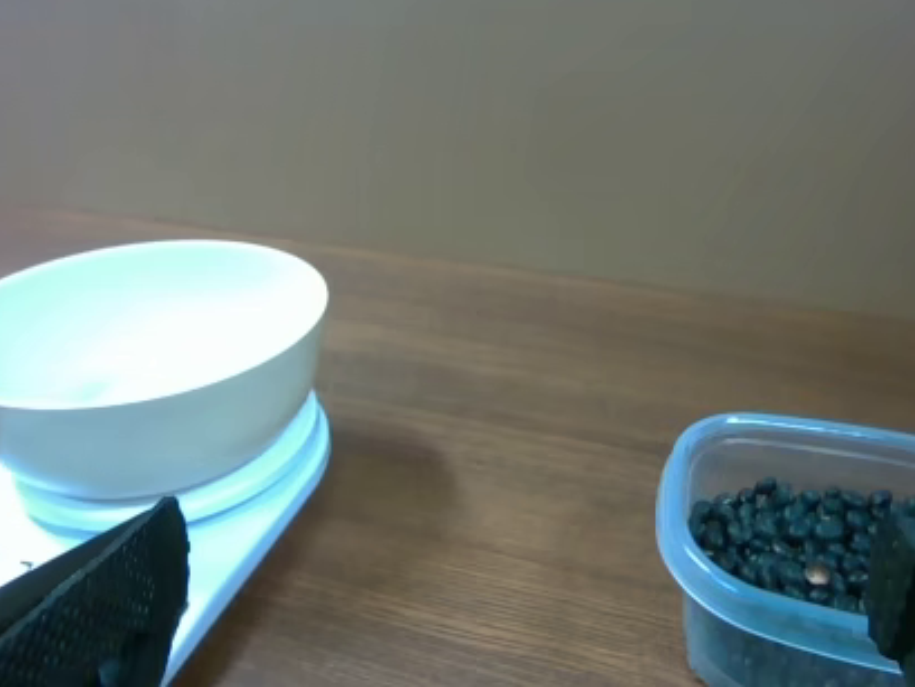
With the gripper as reference, the white bowl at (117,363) sits to the left.
The forward distance from the fingertips along the tool axis to the white bowl is 26.4 cm.
